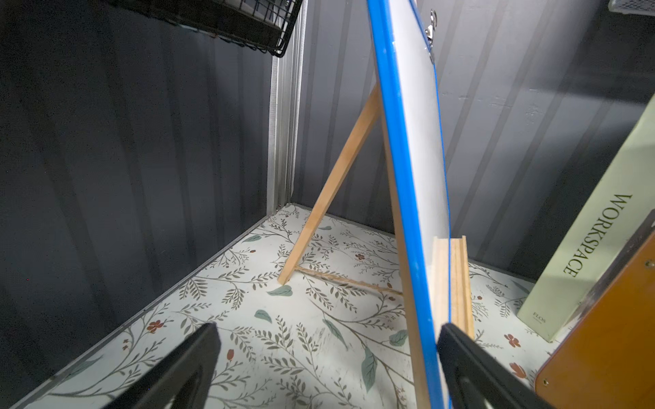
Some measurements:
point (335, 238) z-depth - 42.5 cm.
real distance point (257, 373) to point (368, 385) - 10.4 cm.
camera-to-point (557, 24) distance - 31.2 cm.
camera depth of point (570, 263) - 26.4 cm.
